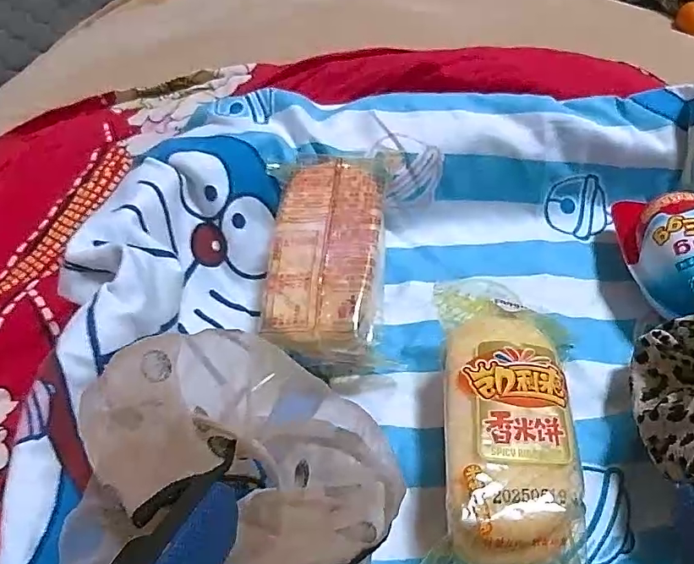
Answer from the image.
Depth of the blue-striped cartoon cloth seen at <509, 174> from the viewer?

The camera is 221 mm from the blue-striped cartoon cloth seen at <509, 174>.

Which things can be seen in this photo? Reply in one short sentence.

Two clear-wrapped snack packs, an egg-shaped pack, a leopard-print item and a sheer, pale item lie on or around a striped cartoon cloth, with red fabric behind it.

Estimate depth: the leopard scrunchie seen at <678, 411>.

About 124 mm.

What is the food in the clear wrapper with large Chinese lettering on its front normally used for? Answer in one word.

Eating

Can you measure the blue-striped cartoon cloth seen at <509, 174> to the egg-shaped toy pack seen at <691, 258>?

Around 90 mm, point to point.

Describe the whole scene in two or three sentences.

A blue-and-white striped cloth with a cartoon face is spread out over red patterned fabric. Two wrapped snack packs lie on it, one near the middle and one toward the lower right. A leopard-print item and an egg-shaped pack are partly visible at the right edge, while a sheer, pale item with blue and black parts fills the lower left.

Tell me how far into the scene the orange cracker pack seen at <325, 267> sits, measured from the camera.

Roughly 177 mm from the viewpoint.

